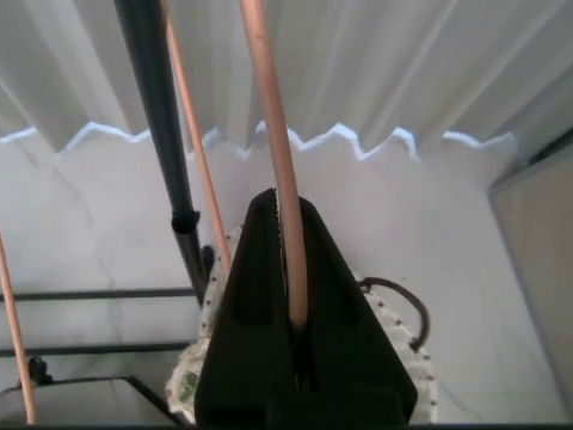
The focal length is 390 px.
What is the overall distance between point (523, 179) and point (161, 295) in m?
1.14

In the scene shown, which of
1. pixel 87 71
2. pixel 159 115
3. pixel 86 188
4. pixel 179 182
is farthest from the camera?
pixel 86 188

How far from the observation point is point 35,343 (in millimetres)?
940

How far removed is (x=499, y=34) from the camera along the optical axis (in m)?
0.93

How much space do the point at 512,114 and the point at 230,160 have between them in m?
0.89

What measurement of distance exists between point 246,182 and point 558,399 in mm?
1088

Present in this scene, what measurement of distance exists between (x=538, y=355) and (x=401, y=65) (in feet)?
3.02

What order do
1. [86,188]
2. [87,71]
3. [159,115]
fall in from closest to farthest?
[159,115]
[87,71]
[86,188]

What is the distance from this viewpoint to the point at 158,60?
0.18 m

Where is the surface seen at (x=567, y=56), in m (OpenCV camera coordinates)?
(0.714, -0.404, 1.044)

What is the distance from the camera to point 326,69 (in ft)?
3.23

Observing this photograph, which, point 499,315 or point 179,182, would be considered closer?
point 179,182

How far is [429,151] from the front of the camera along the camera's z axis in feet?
4.48

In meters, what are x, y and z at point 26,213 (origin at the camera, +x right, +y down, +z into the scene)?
(-0.770, -0.005, 1.058)

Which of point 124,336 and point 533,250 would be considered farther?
point 533,250

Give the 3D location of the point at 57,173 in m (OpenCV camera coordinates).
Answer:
(-0.708, -0.128, 1.118)

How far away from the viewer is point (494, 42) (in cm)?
95.5

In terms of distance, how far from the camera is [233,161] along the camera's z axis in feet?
4.06

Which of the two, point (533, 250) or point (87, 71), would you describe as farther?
point (533, 250)

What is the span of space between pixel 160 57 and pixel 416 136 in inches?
49.99

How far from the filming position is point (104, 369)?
952 mm

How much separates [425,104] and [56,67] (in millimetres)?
1032

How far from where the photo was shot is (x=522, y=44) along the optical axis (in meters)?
0.97
